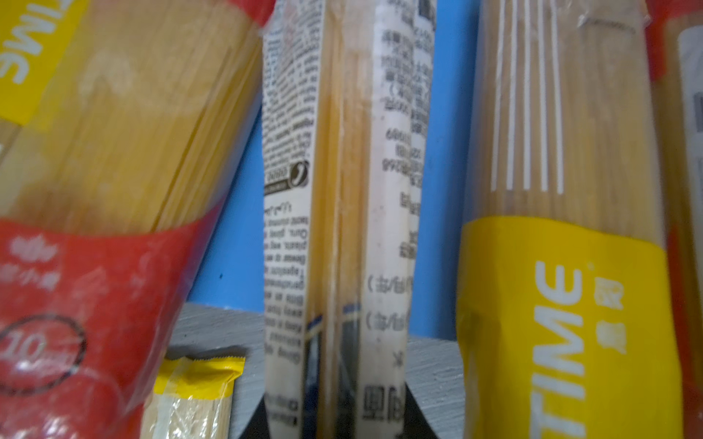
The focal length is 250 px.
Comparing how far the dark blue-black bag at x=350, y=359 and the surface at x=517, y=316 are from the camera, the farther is the surface at x=517, y=316.
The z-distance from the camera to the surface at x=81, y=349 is 7.7 centimetres.
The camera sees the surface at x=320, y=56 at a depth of 7.4 centimetres.
